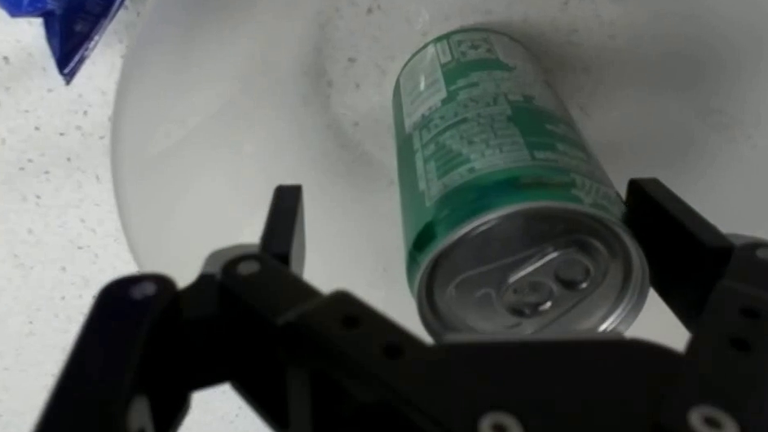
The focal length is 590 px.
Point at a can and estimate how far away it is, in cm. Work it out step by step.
Position in the image: (526, 257)
Endpoints: (399, 192), (605, 174)
Span in pixels = sqrt((605 - 399)^2 + (192 - 174)^2) = 207 px
Real span: about 5.2 cm
Depth = focal length * real span / span in pixels = 590 * 5.2 / 207 = 14.8 cm
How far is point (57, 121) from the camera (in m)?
0.240
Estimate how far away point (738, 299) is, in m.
0.092
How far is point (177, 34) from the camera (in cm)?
13.7
